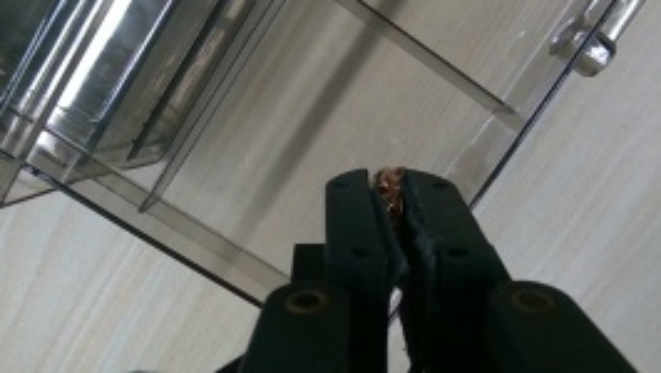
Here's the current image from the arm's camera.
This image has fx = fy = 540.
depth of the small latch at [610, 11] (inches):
4.7
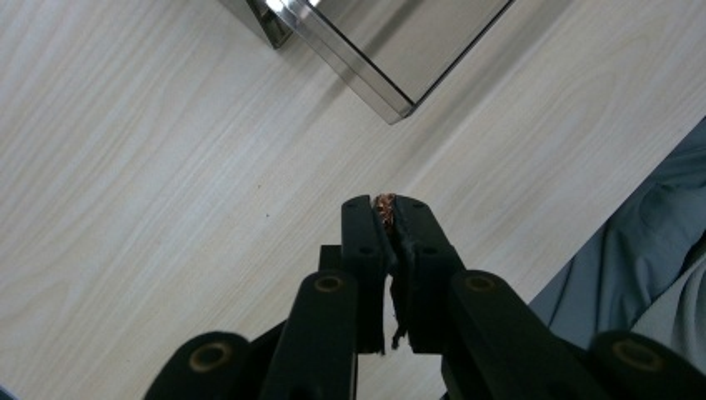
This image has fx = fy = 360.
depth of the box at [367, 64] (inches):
5.4
